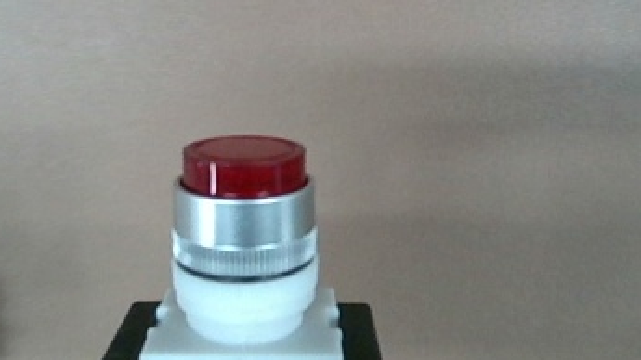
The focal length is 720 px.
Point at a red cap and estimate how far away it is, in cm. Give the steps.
Position in the image: (240, 167)
Endpoints: (184, 167), (303, 167)
Apparent span = 303 - 184 = 119 px
True span ≈ 2.2 cm
Depth = focal length * true span / apparent span = 720 * 2.2 / 119 = 13.3 cm
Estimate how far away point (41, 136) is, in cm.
26.9
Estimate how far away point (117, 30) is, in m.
0.27
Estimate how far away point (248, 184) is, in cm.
13.0
